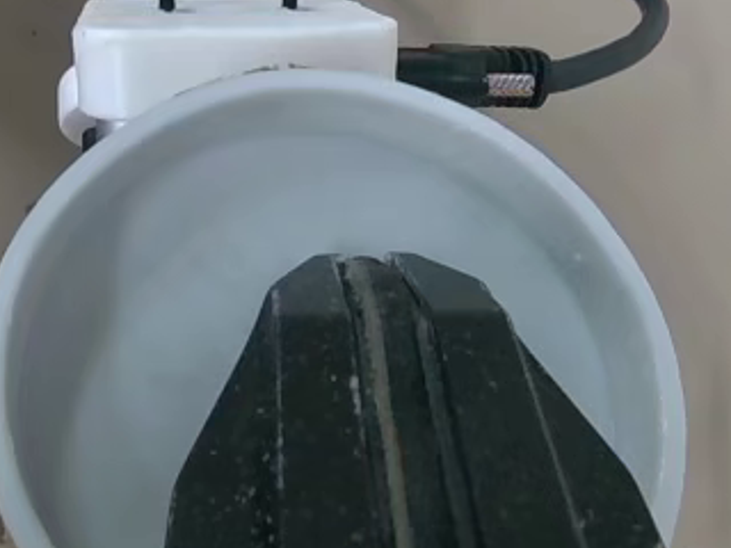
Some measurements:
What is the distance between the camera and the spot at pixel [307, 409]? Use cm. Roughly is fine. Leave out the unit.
7
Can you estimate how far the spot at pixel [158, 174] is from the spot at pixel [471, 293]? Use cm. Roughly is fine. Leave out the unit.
4
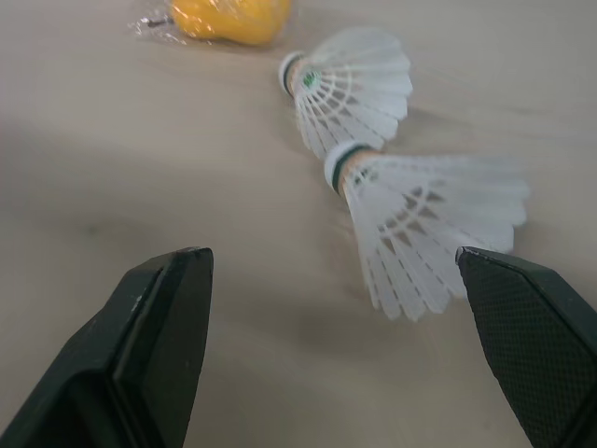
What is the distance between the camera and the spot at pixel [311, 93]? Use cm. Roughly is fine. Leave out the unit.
20
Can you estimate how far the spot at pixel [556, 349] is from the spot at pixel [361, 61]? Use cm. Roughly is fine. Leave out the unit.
18
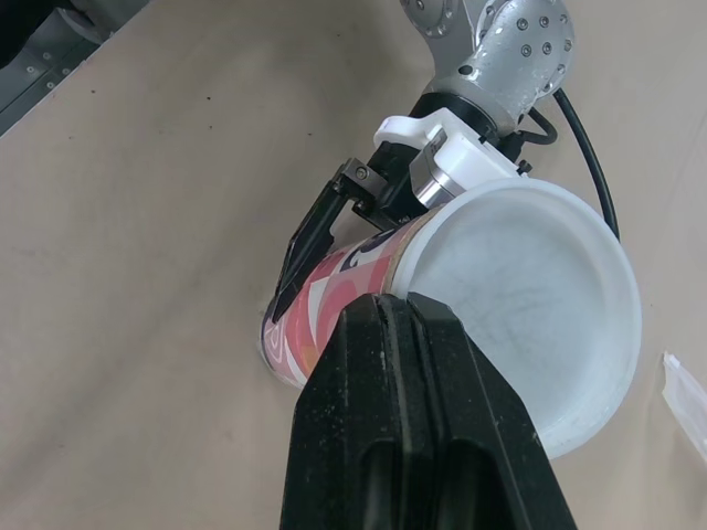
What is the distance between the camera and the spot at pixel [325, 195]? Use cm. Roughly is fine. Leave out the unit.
19
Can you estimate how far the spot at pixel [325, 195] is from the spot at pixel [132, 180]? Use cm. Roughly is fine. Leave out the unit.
11
